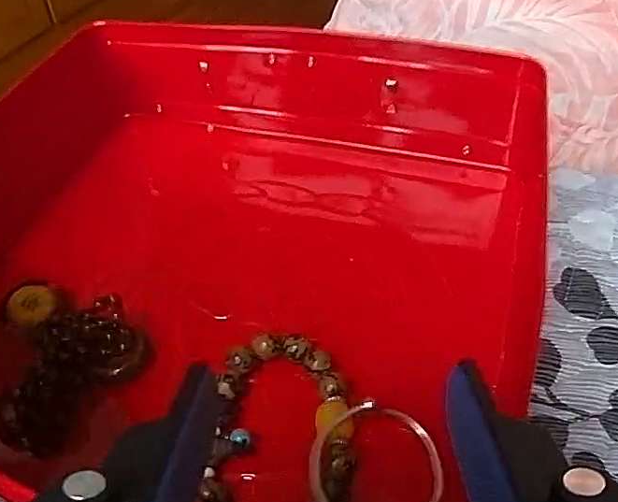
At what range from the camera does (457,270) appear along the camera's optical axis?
0.796 ft

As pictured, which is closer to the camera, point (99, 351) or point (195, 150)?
point (99, 351)

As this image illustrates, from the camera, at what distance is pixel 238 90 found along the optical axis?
0.30 meters

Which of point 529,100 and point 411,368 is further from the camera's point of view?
point 529,100

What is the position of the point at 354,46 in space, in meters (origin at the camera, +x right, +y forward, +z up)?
(0.021, 0.259, 0.096)

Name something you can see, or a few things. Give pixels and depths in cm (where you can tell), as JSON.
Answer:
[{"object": "red tray", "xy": [314, 37], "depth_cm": 26.2}, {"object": "bead bracelet", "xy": [280, 448]}, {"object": "brown bead necklace", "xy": [79, 347]}, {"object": "silver bangle", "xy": [377, 473]}]

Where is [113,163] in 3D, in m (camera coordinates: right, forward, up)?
(-0.113, 0.315, 0.050)

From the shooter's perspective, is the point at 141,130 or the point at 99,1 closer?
the point at 141,130

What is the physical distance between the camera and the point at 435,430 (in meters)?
0.20

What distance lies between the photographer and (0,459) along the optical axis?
19.7 cm

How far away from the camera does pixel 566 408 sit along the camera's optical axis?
0.638 ft

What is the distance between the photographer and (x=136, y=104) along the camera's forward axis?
0.33 m

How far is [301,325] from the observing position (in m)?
0.23

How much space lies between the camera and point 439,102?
264 millimetres

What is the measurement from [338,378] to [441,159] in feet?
0.44

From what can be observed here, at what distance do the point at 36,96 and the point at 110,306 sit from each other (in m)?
0.12

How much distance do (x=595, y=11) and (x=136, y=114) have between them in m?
0.49

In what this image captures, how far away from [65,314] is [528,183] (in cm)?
20.3
